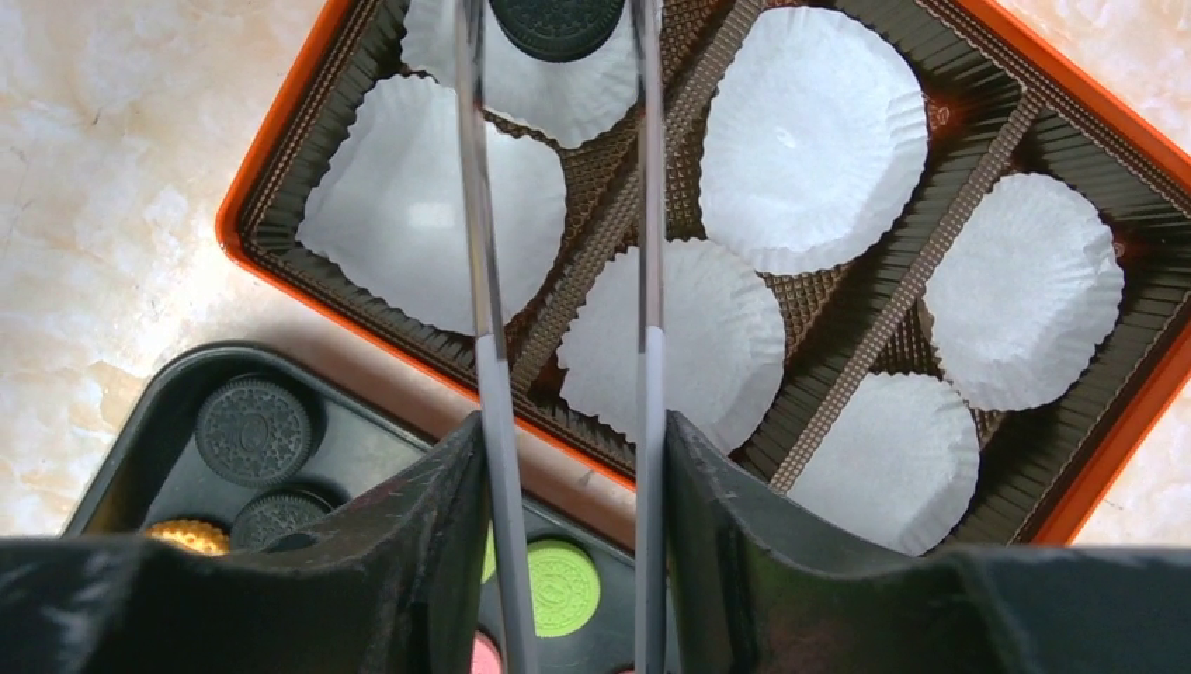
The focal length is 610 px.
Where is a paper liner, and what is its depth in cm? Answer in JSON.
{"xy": [816, 122], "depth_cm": 24.4}
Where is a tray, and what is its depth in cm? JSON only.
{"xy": [1023, 115], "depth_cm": 21.6}
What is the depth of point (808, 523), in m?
0.083
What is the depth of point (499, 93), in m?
0.232
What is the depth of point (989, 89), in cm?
22.3
